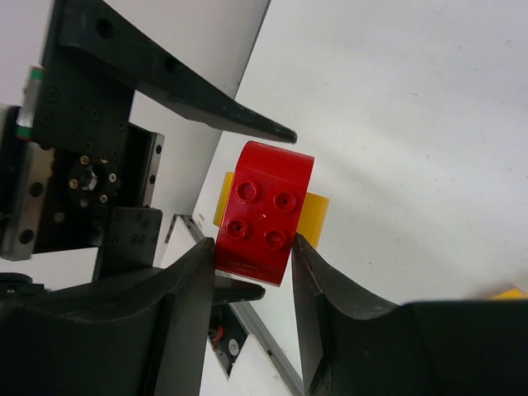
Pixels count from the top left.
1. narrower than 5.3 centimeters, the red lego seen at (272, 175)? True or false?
true
